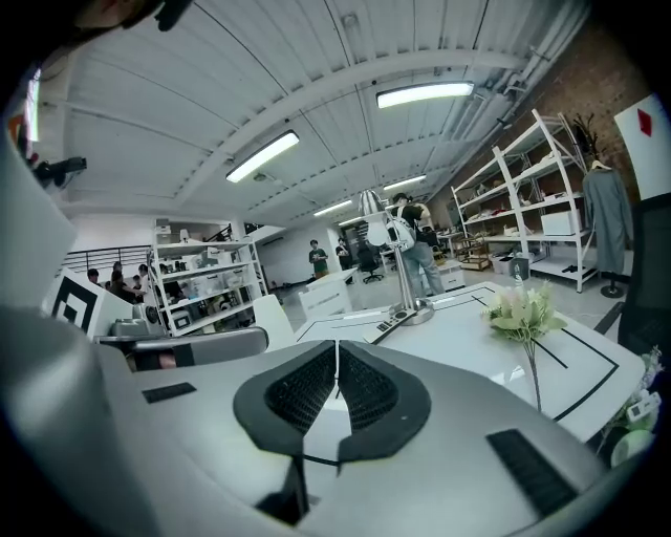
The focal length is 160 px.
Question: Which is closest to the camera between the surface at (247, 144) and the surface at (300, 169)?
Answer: The surface at (247, 144).

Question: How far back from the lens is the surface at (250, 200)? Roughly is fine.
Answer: 334 centimeters.

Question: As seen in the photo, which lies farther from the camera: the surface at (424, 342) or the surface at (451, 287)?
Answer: The surface at (451, 287).

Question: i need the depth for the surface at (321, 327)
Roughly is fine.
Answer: 58 centimeters.

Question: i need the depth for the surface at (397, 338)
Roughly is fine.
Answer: 38 centimeters.

